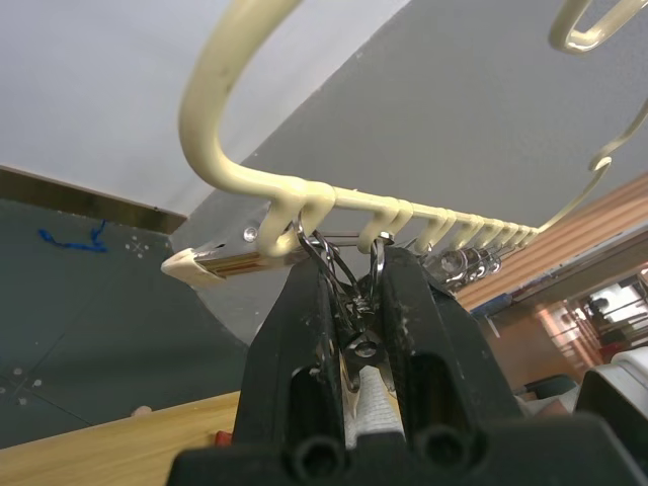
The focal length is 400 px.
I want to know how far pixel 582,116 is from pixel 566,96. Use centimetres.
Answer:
5.0 cm
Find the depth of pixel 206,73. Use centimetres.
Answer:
6.5 cm
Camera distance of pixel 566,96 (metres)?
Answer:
0.703 m
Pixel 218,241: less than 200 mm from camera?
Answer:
yes
